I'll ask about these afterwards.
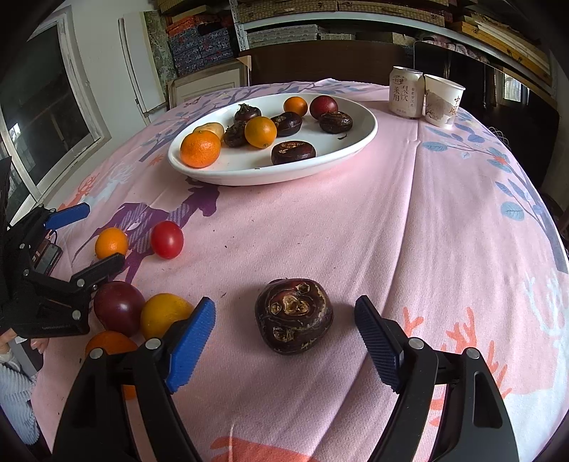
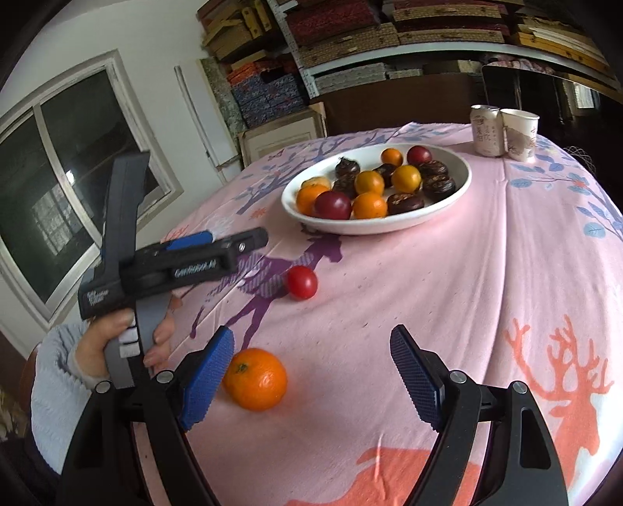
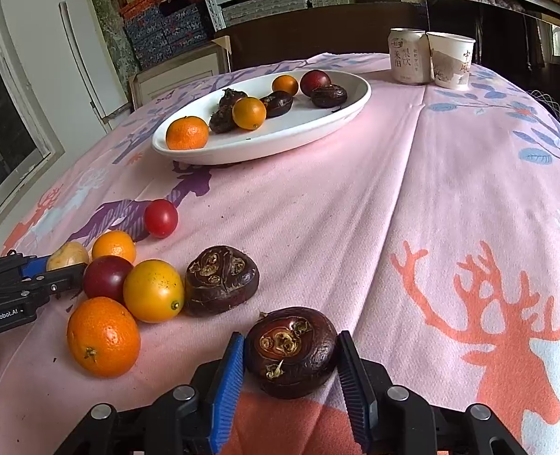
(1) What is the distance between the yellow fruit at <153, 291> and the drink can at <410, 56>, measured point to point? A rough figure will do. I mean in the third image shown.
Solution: approx. 432 mm
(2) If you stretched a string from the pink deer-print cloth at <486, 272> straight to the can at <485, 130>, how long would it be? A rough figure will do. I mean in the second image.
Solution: approx. 298 mm
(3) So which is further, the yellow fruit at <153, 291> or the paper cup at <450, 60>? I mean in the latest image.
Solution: the paper cup
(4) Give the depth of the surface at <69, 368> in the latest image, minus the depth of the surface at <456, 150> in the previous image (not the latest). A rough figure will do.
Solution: -214 mm
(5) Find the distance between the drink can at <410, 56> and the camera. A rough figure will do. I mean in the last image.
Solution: approx. 332 mm
